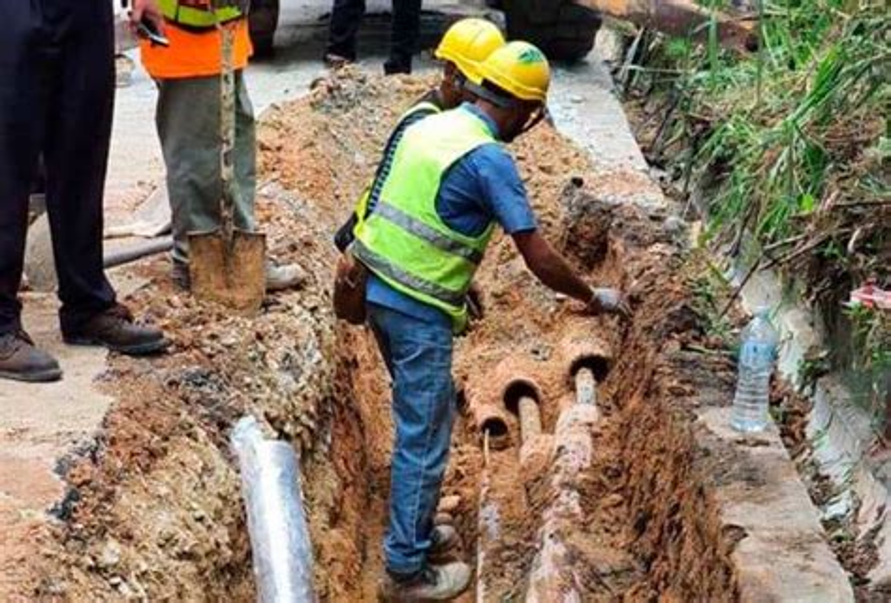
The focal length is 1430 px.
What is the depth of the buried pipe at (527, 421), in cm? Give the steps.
Opposite edges: (524, 395), (528, 439)
Actual span ≈ 18.5 cm
Apparent span = √((528 - 524)² + (439 - 395)²) = 44 px
Distance = focal length × actual span / apparent span = 1430 × 18.5 / 44 = 601.2 cm
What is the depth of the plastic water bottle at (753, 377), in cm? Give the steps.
Opposite edges: (761, 307), (749, 432)
Actual span ≈ 40.4 cm
Apparent span = √((761 - 749)² + (432 - 307)²) = 126 px
Distance = focal length × actual span / apparent span = 1430 × 40.4 / 126 = 458.5 cm
